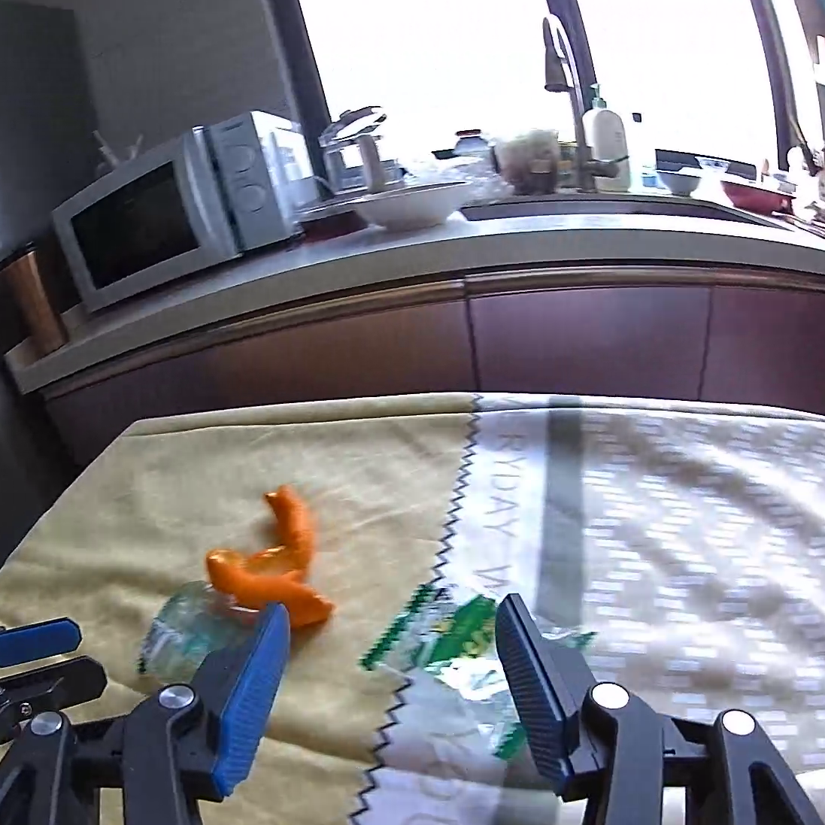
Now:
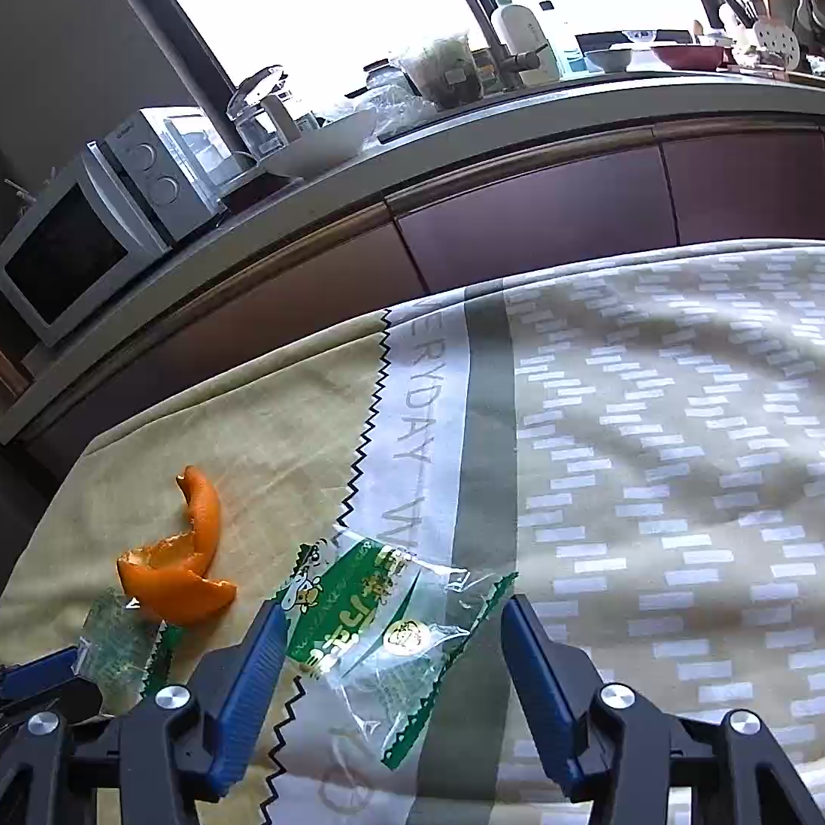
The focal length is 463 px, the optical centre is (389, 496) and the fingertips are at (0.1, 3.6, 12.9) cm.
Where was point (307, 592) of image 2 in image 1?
[442, 623]
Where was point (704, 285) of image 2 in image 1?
[732, 441]
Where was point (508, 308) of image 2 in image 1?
[583, 425]
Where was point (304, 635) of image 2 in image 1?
[436, 656]
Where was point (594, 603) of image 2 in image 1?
[637, 661]
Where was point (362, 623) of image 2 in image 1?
[481, 652]
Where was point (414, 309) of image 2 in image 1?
[503, 402]
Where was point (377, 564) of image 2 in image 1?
[493, 611]
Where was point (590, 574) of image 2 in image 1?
[634, 641]
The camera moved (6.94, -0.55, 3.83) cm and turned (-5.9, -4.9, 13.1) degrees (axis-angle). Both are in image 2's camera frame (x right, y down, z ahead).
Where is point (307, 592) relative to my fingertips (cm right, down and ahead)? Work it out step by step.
Match in image 1: (442, 623)
Lens distortion: small
Without the rotation = (442, 623) rotated by (5.9, 4.9, -13.1) degrees = (503, 555)
Parallax in x = 503 − 307 = 196 px
Pixels from centre = 503 − 389 = 114 px
Depth = (focal length × move right − pixels from centre × move ahead) ÷ parallax = (463 × 6.94 − 114 × 3.83) ÷ 196 = (3213.22 − 436.62) ÷ 196 = 2776.6 ÷ 196 = 14.2 cm
Right of the camera = (x − centre x) × depth ÷ focal length = (307 − 389) × 14.2 ÷ 463 = -2.5 cm
Down from the camera = (y − centre y) × depth ÷ focal length = (592 − 496) × 14.2 ÷ 463 = 2.9 cm
Offset = (right, down, depth) − fingertips = (-2.5, 2.9, 14.2) − (0.1, 3.6, 12.9) = (-2.6, -0.7, 1.3) cm
Is that point where the fingertips would close? maybe
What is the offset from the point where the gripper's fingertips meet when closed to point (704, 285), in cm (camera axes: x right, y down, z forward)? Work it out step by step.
Match in image 1: (732, 441)
Lens distortion: too large to triangulate
Depth by eye ≈ 17.3 cm
Right of the camera ≈ 15.6 cm
Down from the camera ≈ -10.5 cm
Offset = (right, down, depth) − fingertips = (15.6, -10.5, 17.3) − (0.1, 3.6, 12.9) = (15.5, -14.1, 4.4) cm
Is that point where the fingertips would close? no
